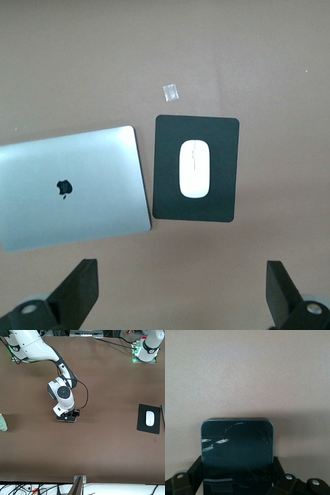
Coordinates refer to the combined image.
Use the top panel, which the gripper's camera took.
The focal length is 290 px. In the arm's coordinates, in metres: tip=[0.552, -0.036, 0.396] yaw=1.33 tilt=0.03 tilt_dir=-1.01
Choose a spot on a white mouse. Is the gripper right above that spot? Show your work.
White mouse: pixel (193, 167)
Where the gripper would land: (199, 168)
Offset right in the image ~ -0.012 m
Offset up in the image ~ 0.002 m
Image right, in the arm's axes = (cos(yaw), sin(yaw)) = (cos(1.33), sin(1.33)) = (0.238, 0.971)
Image up, in the arm's axes = (-sin(yaw), cos(yaw)) = (-0.971, 0.238)
Move = offset right * image right + offset up * image up = -0.012 * (0.238, 0.971) + 0.002 * (-0.971, 0.238) = (-0.005, -0.011) m
Goal = tip + move = (0.552, -0.036) + (-0.005, -0.011) = (0.547, -0.047) m
Distance to move = sqrt((-0.005)**2 + (-0.011)**2) = 0.012 m
Lined up (within 0.02 m)? 0.012 < 0.02, so yes
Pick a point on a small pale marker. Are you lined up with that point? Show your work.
Small pale marker: pixel (172, 92)
Where the gripper would land: (199, 168)
Offset right in the image ~ -0.051 m
Offset up in the image ~ 0.148 m
Image right, in the arm's axes = (cos(yaw), sin(yaw)) = (cos(1.33), sin(1.33)) = (0.238, 0.971)
Image up, in the arm's axes = (-sin(yaw), cos(yaw)) = (-0.971, 0.238)
Move = offset right * image right + offset up * image up = -0.051 * (0.238, 0.971) + 0.148 * (-0.971, 0.238) = (-0.156, -0.014) m
Goal = tip + move = (0.552, -0.036) + (-0.156, -0.014) = (0.396, -0.050) m
Distance to move = sqrt((-0.156)**2 + (-0.014)**2) = 0.157 m
Lined up (within 0.02 m)? 0.157 >= 0.02, so no
